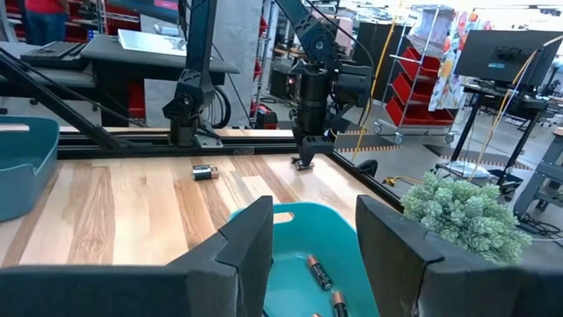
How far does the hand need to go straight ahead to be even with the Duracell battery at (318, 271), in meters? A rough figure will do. 0.19 meters
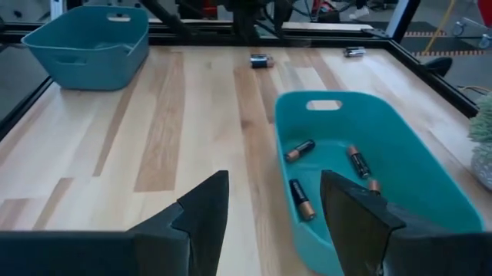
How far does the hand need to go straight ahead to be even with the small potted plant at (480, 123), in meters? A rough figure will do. 0.19 meters
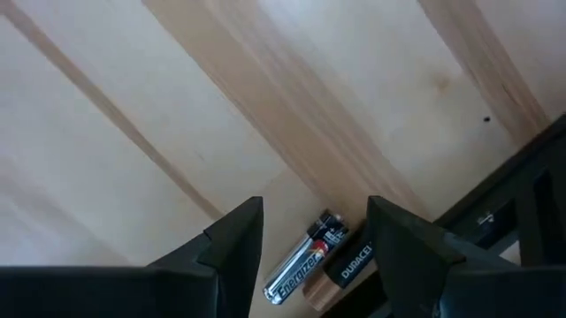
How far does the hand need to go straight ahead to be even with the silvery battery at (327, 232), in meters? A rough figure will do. 0.02 meters
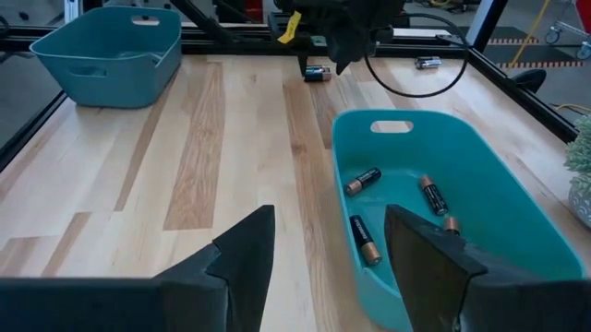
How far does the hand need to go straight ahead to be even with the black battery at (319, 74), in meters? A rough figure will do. 0.44 meters
